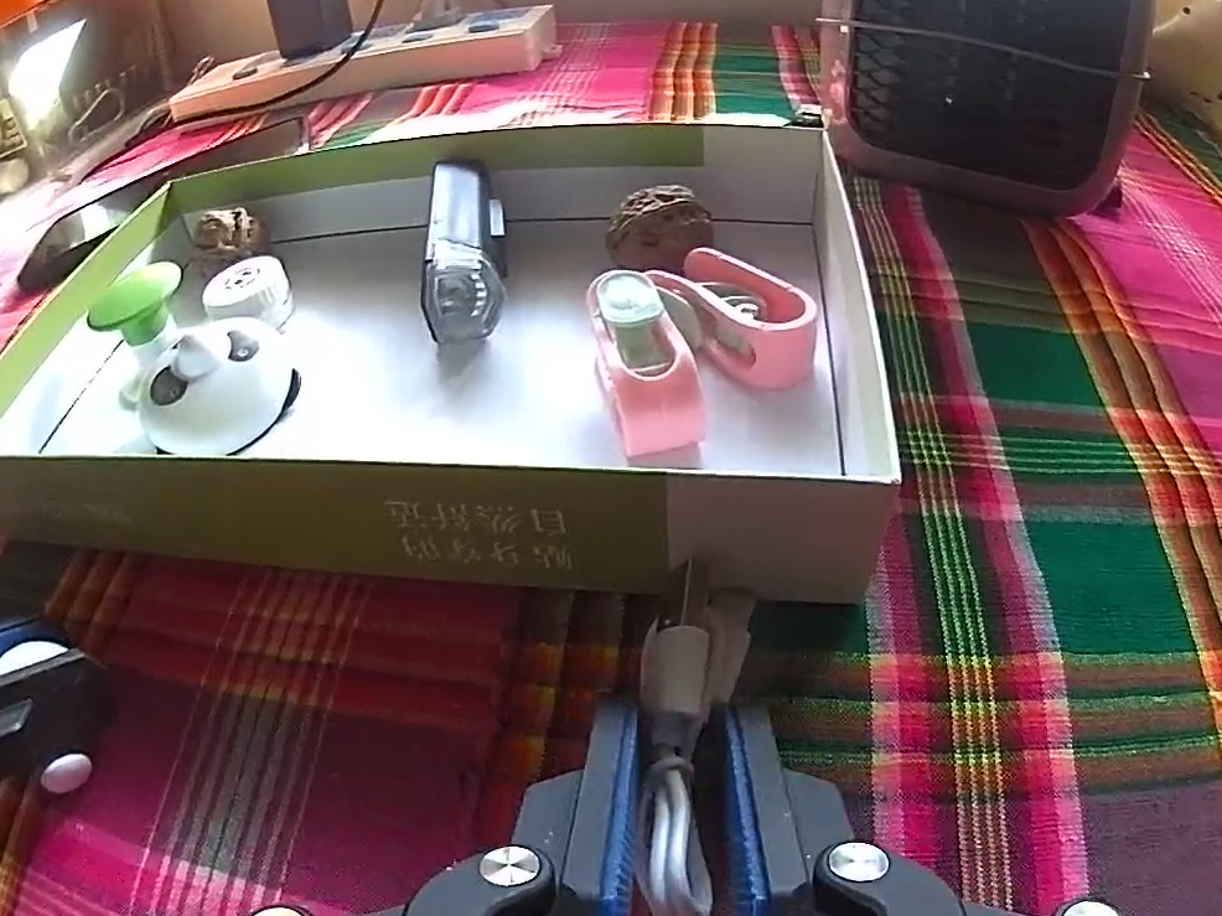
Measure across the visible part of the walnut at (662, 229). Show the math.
Actual size ~ 2.8 cm
Endpoints: (609, 229), (712, 229)
Size in pixels = 712 - 609 = 103 px
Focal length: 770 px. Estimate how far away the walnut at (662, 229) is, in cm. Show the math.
Depth = focal length * actual size / size in pixels = 770 * 2.8 / 103 = 20.9 cm
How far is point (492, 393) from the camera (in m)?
0.185
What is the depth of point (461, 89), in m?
0.348
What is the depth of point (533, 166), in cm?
22.1
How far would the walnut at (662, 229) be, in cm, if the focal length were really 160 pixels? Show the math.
Depth = focal length * actual size / size in pixels = 160 * 2.8 / 103 = 4.3 cm
